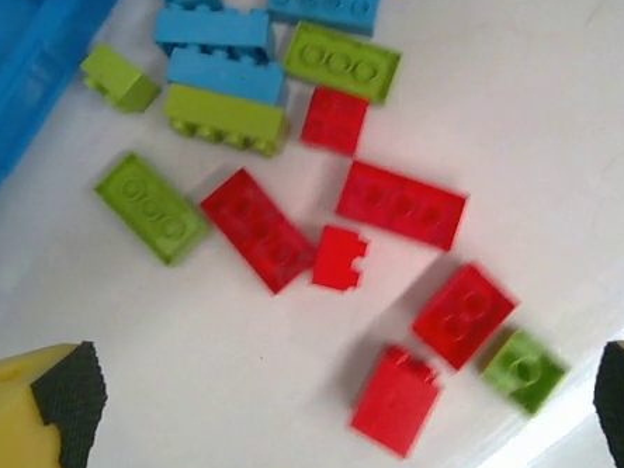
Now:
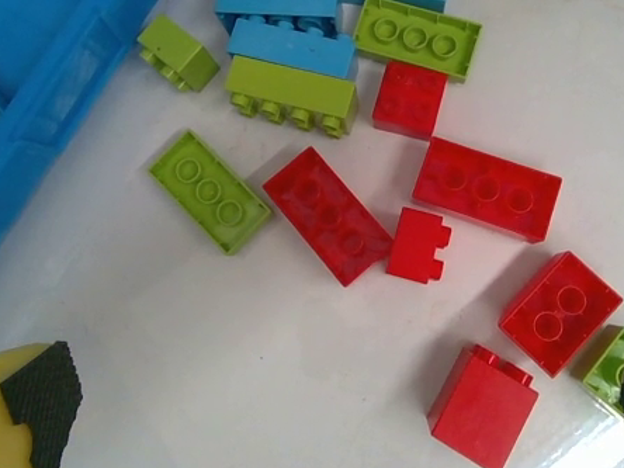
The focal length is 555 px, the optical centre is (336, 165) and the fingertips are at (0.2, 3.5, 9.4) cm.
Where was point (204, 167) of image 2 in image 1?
[146, 186]
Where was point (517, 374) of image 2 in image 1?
[426, 370]
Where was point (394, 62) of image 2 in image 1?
[320, 87]
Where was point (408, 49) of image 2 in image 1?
[334, 74]
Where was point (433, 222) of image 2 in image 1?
[351, 238]
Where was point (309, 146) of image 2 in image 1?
[242, 168]
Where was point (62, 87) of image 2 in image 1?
[9, 113]
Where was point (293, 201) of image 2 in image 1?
[227, 218]
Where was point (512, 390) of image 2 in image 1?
[420, 384]
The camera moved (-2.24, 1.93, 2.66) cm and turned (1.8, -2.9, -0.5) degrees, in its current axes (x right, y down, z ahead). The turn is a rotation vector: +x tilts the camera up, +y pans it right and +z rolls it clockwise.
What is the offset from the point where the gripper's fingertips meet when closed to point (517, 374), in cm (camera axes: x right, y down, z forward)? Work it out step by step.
Same point in image 1: (426, 370)
Lens distortion: small
With the camera's turn undone = (426, 370) rotated by (-1.8, 2.9, 0.5) degrees = (454, 393)
Parallax in x = 454 - 517 = -63 px
Pixels from centre = 454 - 336 = 118 px
Depth = (focal length * move right - pixels from centre * move ahead) / parallax = (555 * (-2.24) - 118 * 2.66) / (-63) = (-1243.2 - 313.88) / (-63) = -1557.08 / (-63) = 24.7 cm
Right of the camera ~ 8.1 cm
Down from the camera ~ 9.4 cm
Offset = (right, down, depth) - fingertips = (8.1, 9.4, 24.7) - (0.2, 3.5, 9.4) = (7.9, 5.9, 15.3) cm
Is that point where the fingertips would close? no
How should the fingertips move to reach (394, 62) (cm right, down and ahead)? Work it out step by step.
Same point in image 1: (320, 87)
Lens distortion: small
With the camera's turn undone = (320, 87) rotated by (-1.8, 2.9, 0.5) degrees = (349, 105)
Parallax in x = 349 - 394 = -45 px
Pixels from centre = 349 - 336 = 13 px
Depth = (focal length * move right - pixels from centre * move ahead) / parallax = (555 * (-2.24) - 13 * 2.66) / (-45) = (-1243.2 - 34.58) / (-45) = -1277.78 / (-45) = 28.4 cm
Right of the camera = (x - centre x) * depth / focal length = (394 - 336) * 28.4 / 555 = 3.0 cm
Down from the camera = (y - centre y) * depth / focal length = (62 - 165) * 28.4 / 555 = -5.3 cm
Offset = (right, down, depth) - fingertips = (3.0, -5.3, 28.4) - (0.2, 3.5, 9.4) = (2.8, -8.8, 19.0) cm
Is that point where the fingertips would close? no
